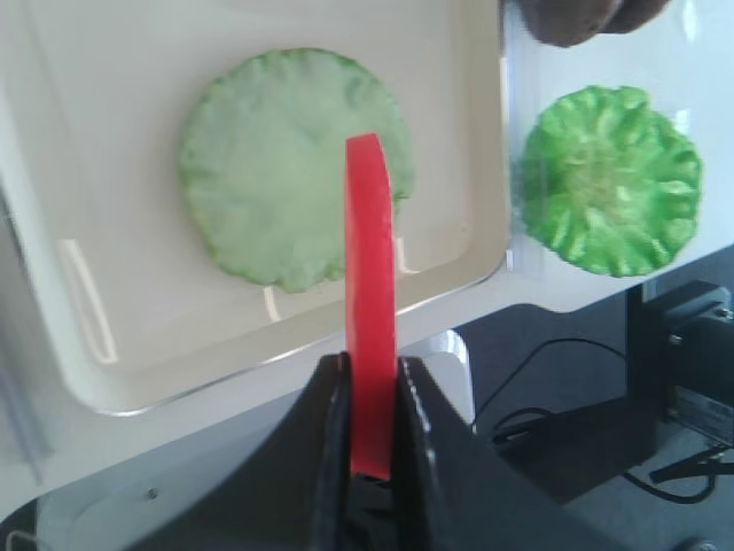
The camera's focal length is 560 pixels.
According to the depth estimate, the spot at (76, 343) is two hundred sixty-two millimetres from the camera.
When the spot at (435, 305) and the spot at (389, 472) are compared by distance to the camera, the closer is the spot at (389, 472).
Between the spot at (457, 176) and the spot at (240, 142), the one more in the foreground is the spot at (240, 142).
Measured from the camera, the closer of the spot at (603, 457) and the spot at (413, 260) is the spot at (413, 260).
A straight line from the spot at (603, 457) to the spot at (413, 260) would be two hundred eighty-five millimetres long.
